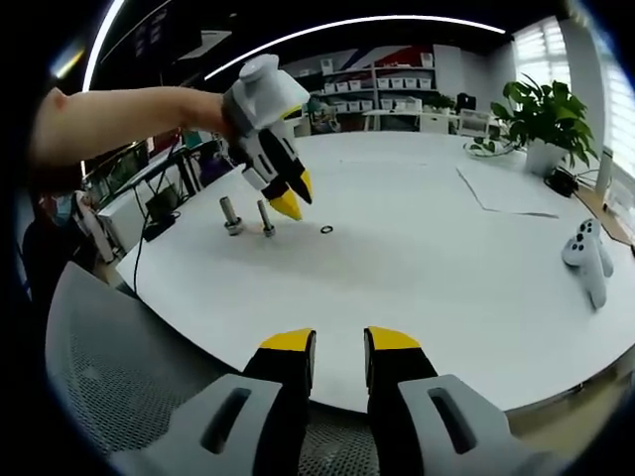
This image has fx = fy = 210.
range delta the point at (152, 240) minus the point at (490, 260) (m):
0.208
range delta the point at (417, 146) minus the point at (249, 303) (m):
0.473
range delta the point at (464, 96) minus the point at (450, 165) (m):
1.894
the point at (450, 165) to the point at (152, 240) dist (m):
0.856
viewer distance to the point at (497, 329) (m):
0.140
